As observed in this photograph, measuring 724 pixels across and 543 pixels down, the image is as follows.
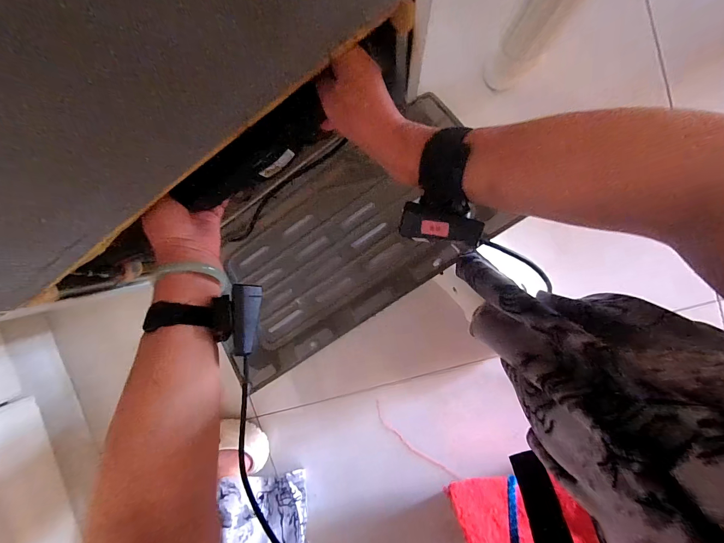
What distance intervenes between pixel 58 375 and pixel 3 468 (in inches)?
6.96

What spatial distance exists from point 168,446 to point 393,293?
317 mm

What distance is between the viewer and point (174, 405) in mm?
257

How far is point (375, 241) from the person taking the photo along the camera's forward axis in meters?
0.501

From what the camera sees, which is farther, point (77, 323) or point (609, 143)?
point (77, 323)

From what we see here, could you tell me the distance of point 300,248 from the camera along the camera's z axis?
0.553 metres

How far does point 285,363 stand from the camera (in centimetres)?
50.9

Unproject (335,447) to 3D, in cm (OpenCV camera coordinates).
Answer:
(-5.2, 34.7, 62.5)

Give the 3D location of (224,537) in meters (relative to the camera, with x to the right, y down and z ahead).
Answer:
(-0.198, 0.383, 0.455)

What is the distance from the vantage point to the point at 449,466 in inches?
22.57

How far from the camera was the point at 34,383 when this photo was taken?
58.1cm

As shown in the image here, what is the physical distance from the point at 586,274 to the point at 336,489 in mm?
578

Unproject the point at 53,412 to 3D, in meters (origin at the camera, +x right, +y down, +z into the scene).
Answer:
(-0.595, 0.271, 0.610)

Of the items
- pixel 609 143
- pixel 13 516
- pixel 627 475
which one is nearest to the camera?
pixel 627 475

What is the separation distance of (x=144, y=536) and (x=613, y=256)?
1.838 feet

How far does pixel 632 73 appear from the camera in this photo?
507mm

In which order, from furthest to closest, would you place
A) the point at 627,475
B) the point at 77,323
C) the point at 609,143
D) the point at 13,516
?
the point at 77,323 → the point at 13,516 → the point at 609,143 → the point at 627,475

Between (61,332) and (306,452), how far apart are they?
570mm

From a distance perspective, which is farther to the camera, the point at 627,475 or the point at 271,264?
the point at 271,264

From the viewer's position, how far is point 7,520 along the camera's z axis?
1.628 feet

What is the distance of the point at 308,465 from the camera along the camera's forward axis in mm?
613

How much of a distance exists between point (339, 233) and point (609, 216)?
38.1cm

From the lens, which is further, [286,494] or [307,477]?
[307,477]
